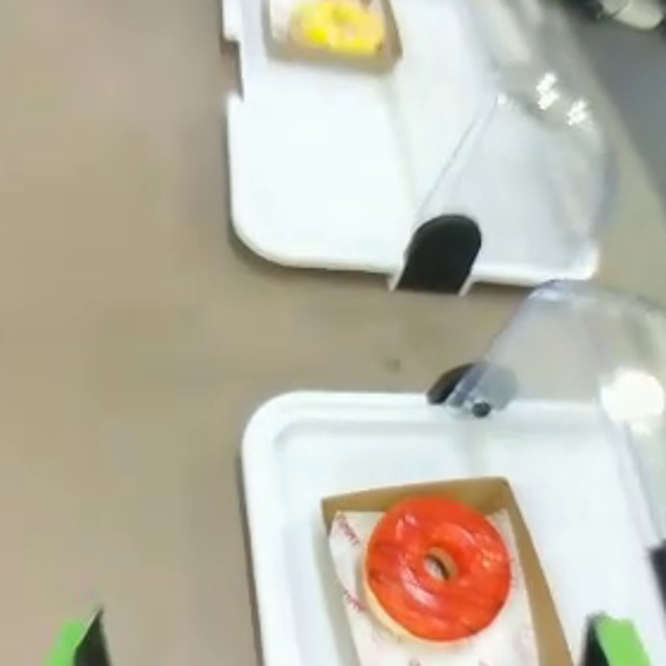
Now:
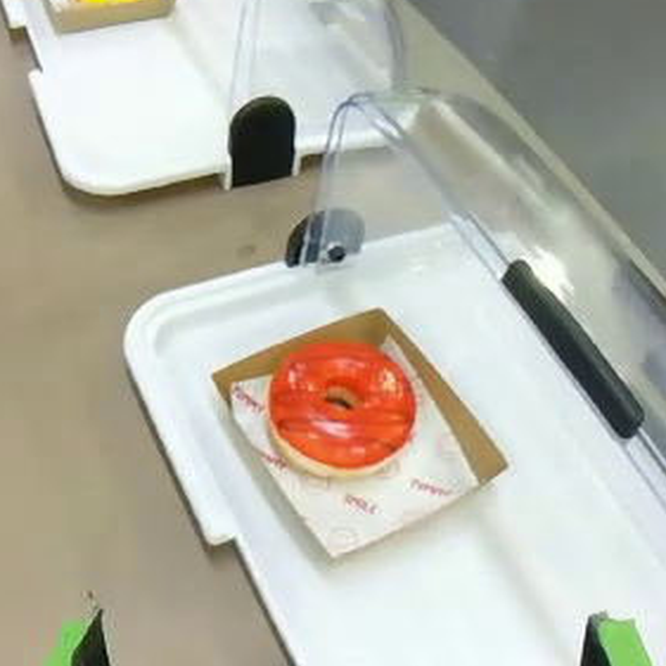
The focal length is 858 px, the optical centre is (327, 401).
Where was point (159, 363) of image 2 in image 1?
[273, 464]
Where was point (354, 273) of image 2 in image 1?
[491, 428]
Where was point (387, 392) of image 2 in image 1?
[484, 572]
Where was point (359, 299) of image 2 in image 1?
[487, 459]
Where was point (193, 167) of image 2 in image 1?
[364, 259]
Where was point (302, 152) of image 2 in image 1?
[476, 277]
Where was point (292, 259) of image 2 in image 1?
[436, 398]
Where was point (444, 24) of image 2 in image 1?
[632, 129]
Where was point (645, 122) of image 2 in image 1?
out of view
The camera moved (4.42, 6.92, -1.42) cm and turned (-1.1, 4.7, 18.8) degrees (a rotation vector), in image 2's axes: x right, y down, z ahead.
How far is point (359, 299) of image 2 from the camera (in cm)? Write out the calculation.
Match in image 1: (487, 459)
Lens distortion: small
With the camera's turn undone = (487, 459) rotated by (1.1, -4.7, -18.8) degrees = (424, 400)
Parallax in y = 400 - 299 = 101 px
Pixels from centre = 400 - 401 = -1 px
Depth = (focal length × move down - pixels from centre × move ahead) / parallax = (858 × 6.92 - (-1) × (-1.42)) / 101 = (5937.36 - 1.42) / 101 = 5935.94 / 101 = 58.8 cm
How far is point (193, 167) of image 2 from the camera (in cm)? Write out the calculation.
Match in image 1: (364, 259)
Lens distortion: too large to triangulate
Estimated depth ≈ 63.9 cm
